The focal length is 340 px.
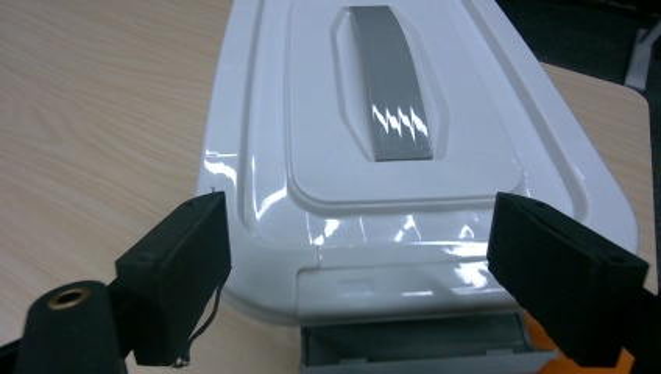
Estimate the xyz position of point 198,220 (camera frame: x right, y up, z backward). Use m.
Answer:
(-0.030, -0.008, -0.076)

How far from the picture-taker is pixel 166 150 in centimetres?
31.4

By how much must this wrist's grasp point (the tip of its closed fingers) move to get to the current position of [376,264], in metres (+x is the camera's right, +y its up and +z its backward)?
(0.009, -0.023, -0.016)

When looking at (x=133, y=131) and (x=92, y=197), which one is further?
(x=133, y=131)

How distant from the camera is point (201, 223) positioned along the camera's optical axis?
0.076 meters

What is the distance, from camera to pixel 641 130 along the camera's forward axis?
13.57 inches

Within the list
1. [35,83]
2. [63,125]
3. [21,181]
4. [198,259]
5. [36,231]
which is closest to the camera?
[198,259]

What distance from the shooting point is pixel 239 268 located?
0.124 meters

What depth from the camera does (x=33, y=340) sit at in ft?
0.159

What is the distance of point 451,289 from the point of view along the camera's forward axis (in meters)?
0.123

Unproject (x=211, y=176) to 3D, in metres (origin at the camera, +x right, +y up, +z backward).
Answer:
(-0.051, 0.004, -0.145)

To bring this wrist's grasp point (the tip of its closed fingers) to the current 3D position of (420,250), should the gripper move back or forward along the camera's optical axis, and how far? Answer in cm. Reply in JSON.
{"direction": "forward", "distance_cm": 2.1}

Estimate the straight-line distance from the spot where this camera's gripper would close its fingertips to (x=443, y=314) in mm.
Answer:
52

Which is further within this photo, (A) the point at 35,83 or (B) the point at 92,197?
(A) the point at 35,83

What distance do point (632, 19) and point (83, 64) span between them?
2.264 metres

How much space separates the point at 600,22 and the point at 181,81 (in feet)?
6.762

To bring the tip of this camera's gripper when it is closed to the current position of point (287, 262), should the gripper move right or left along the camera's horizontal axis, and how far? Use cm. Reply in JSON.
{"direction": "left", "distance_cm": 2.5}

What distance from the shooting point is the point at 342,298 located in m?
0.121

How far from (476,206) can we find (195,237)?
0.122 m

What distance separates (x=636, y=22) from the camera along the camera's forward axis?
5.339 ft

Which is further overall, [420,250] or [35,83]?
[35,83]

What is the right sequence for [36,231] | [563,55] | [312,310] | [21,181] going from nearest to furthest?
[312,310] < [36,231] < [21,181] < [563,55]

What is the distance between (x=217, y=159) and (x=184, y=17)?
389mm

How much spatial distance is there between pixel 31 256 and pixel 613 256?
1.108 feet

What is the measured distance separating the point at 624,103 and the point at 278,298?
1.441 feet

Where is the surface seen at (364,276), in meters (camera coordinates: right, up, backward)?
(0.013, -0.033, -0.125)

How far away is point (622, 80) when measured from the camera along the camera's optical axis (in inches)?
54.13
